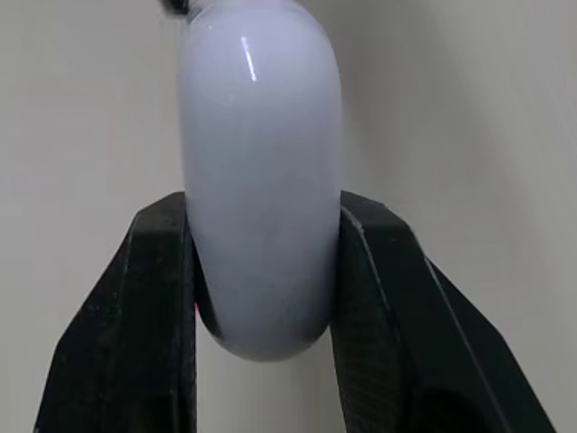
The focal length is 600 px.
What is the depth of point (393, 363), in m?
0.061
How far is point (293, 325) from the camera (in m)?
0.077
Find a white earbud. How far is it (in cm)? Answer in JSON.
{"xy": [260, 81], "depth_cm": 6.9}
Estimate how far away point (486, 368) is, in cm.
6.1
